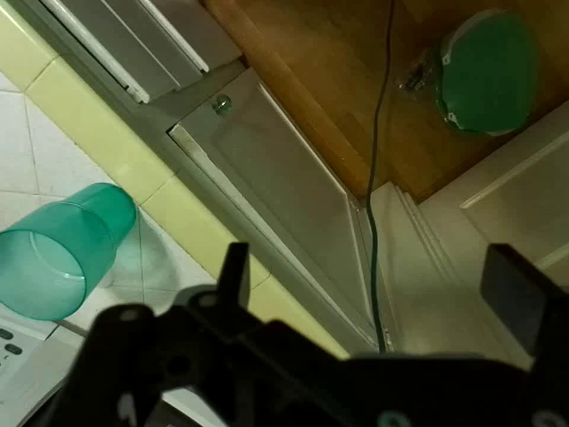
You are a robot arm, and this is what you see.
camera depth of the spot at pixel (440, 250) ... 39.8 inches
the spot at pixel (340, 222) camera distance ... 38.8 inches
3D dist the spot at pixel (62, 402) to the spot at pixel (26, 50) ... 16.8 inches
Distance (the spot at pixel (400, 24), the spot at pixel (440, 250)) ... 25.2 inches
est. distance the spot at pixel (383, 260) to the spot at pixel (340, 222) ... 7.1 inches
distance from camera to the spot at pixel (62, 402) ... 3.2 inches
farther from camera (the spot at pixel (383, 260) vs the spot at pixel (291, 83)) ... The spot at pixel (291, 83)
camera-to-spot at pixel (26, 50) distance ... 16.1 inches
